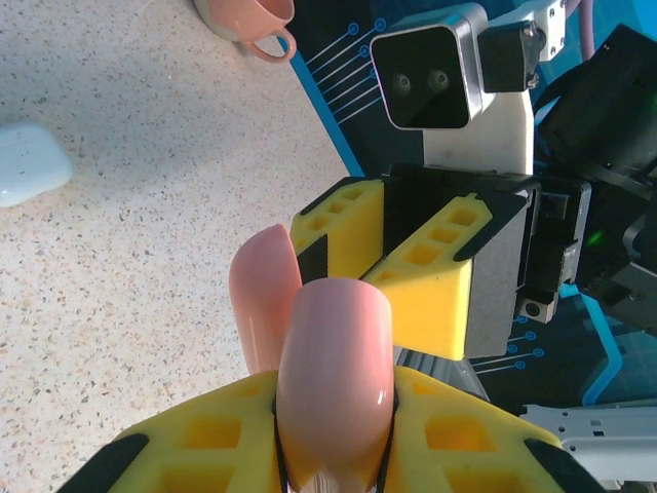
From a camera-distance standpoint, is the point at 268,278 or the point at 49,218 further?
the point at 49,218

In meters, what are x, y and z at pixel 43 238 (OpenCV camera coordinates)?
(-0.182, -0.005, 0.252)

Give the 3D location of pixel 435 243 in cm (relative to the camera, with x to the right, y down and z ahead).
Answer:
(3.5, -0.1, 13.0)

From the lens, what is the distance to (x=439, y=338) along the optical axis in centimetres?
12.5

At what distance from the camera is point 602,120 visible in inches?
7.41

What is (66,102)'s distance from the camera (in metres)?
0.30

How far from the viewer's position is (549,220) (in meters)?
0.16

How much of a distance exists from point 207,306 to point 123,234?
8.7cm

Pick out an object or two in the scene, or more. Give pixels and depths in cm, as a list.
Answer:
- white charging case (26, 164): 23.8 cm

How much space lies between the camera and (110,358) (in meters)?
0.26

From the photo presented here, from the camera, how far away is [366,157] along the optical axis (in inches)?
27.10

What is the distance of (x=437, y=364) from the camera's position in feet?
2.15

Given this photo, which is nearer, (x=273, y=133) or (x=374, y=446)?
(x=374, y=446)

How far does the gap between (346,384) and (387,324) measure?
17 mm

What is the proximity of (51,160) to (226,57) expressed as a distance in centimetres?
29.0

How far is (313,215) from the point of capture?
0.17 metres

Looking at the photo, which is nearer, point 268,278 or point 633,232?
point 268,278

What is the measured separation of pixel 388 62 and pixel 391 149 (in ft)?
1.68
